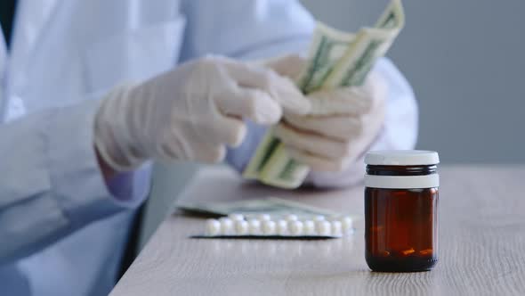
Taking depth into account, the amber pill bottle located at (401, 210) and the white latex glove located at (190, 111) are 13 inches apart.
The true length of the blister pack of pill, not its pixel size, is 4 inches.
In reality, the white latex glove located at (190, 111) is 3 inches wide.
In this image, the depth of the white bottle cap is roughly 25 inches.
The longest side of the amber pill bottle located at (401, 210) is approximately 3 inches.
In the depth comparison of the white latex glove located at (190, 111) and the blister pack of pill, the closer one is the blister pack of pill.
